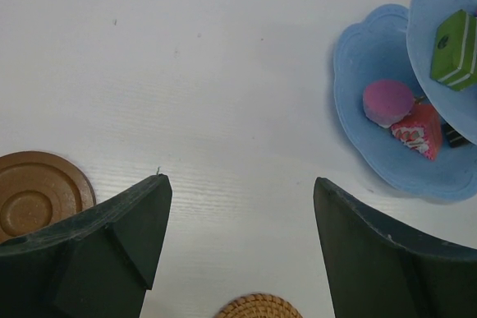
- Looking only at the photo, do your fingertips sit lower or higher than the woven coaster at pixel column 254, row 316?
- higher
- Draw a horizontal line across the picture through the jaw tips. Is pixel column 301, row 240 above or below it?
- below
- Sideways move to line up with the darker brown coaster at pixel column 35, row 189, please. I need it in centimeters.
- 18.8 centimeters left
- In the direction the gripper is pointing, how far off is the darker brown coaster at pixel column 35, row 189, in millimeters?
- 64 millimeters
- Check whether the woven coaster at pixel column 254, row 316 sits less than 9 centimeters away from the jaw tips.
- no
